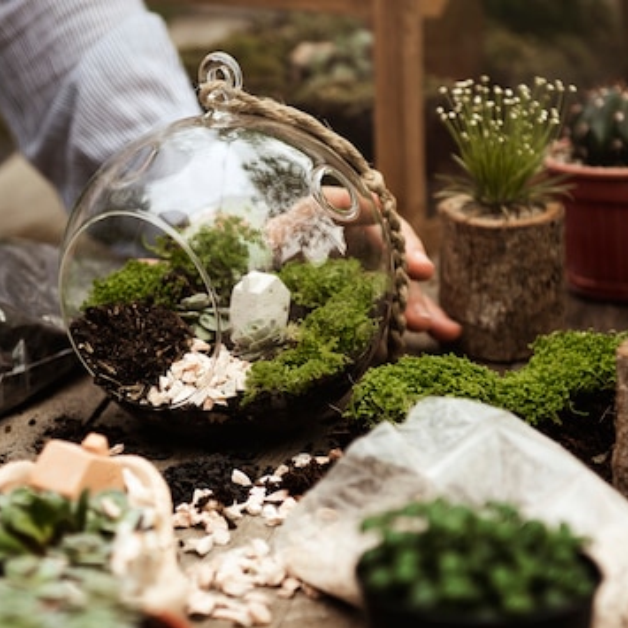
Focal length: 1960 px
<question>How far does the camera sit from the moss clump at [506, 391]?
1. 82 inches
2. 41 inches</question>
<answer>2</answer>
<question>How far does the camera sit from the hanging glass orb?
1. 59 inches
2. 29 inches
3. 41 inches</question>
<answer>3</answer>
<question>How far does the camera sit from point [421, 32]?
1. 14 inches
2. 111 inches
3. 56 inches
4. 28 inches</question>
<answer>3</answer>
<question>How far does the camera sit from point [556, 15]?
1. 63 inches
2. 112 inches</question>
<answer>1</answer>
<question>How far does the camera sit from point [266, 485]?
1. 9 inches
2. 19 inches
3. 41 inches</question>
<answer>3</answer>
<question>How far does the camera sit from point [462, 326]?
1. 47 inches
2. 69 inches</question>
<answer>1</answer>
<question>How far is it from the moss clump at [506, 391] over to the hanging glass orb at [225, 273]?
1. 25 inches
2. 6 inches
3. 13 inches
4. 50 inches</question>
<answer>2</answer>
